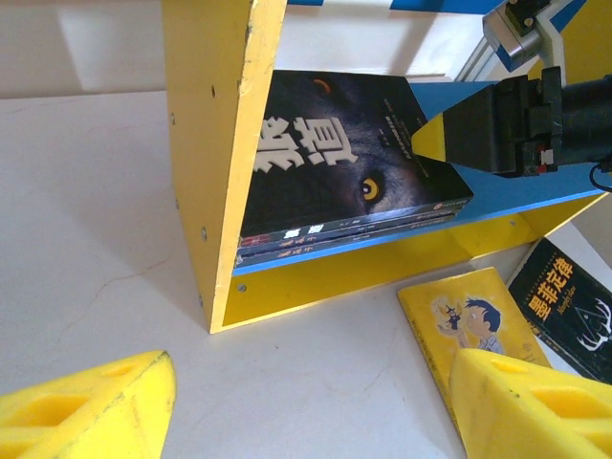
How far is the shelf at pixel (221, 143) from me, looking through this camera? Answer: 18.6 centimeters
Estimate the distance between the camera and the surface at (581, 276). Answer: 53.8 centimeters
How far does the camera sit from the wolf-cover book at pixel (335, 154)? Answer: 30.1 centimeters
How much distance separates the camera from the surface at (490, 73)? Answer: 77.4 centimeters
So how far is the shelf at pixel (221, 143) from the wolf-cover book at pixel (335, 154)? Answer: 13.3 centimeters
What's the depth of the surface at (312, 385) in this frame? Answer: 38.2 centimeters
